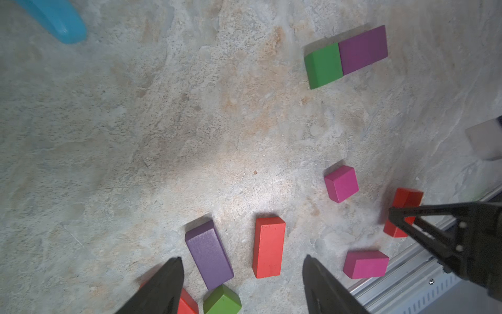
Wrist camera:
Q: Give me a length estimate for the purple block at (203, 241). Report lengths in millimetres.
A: 61
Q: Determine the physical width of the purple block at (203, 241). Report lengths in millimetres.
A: 29
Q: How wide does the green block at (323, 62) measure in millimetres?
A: 32
